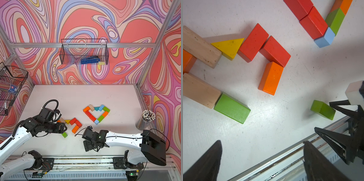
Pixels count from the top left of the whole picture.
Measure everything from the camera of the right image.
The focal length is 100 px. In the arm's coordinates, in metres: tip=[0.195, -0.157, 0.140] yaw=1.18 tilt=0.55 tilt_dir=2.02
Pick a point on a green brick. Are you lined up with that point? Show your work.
Green brick: pixel (232, 107)
Going straight down, the gripper lands at: (240, 114)
Error right in the image: about -0.014 m
Error up in the image: about 0.013 m
Image right, in the arm's axes = (cos(yaw), sin(yaw)) = (cos(1.18), sin(1.18)) = (0.381, 0.925)
Image up, in the arm's axes = (-sin(yaw), cos(yaw)) = (-0.925, 0.381)
Move = error right * image right + error up * image up = -0.014 * (0.381, 0.925) + 0.013 * (-0.925, 0.381) = (-0.017, -0.008) m
New position = tip + move = (0.195, -0.157) + (-0.017, -0.008) = (0.178, -0.165) m
Distance to move = sqrt((-0.017)^2 + (-0.008)^2) = 0.019 m
Lined up (within 0.02 m)? 0.019 < 0.02, so yes
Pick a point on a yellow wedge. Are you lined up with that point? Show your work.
Yellow wedge: pixel (229, 47)
Going straight down, the gripper lands at: (240, 114)
Error right in the image: about -0.016 m
Error up in the image: about 0.110 m
Image right, in the arm's axes = (cos(yaw), sin(yaw)) = (cos(1.18), sin(1.18)) = (0.381, 0.925)
Image up, in the arm's axes = (-sin(yaw), cos(yaw)) = (-0.925, 0.381)
Move = error right * image right + error up * image up = -0.016 * (0.381, 0.925) + 0.110 * (-0.925, 0.381) = (-0.108, 0.027) m
New position = tip + move = (0.195, -0.157) + (-0.108, 0.027) = (0.087, -0.130) m
Distance to move = sqrt((-0.108)^2 + 0.027^2) = 0.111 m
Lined up (within 0.02 m)? 0.111 >= 0.02, so no
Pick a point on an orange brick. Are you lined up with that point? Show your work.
Orange brick: pixel (270, 78)
Going straight down, the gripper lands at: (240, 114)
Error right in the image: about 0.062 m
Error up in the image: about 0.062 m
Image right, in the arm's axes = (cos(yaw), sin(yaw)) = (cos(1.18), sin(1.18)) = (0.381, 0.925)
Image up, in the arm's axes = (-sin(yaw), cos(yaw)) = (-0.925, 0.381)
Move = error right * image right + error up * image up = 0.062 * (0.381, 0.925) + 0.062 * (-0.925, 0.381) = (-0.034, 0.081) m
New position = tip + move = (0.195, -0.157) + (-0.034, 0.081) = (0.161, -0.076) m
Distance to move = sqrt((-0.034)^2 + 0.081^2) = 0.088 m
Lined up (within 0.02 m)? 0.088 >= 0.02, so no
